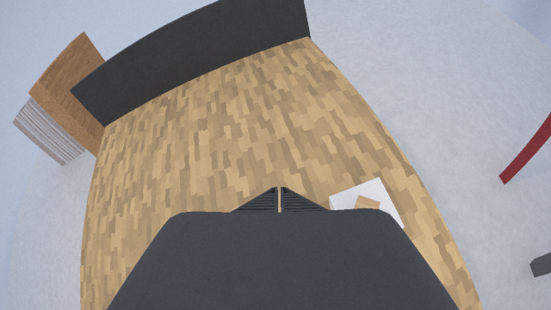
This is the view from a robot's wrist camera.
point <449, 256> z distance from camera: 324 mm
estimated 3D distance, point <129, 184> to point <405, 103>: 1731 mm
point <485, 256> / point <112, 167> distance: 1809 mm
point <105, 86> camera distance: 734 mm
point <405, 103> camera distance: 1507 mm
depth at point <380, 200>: 380 mm
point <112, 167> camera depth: 693 mm
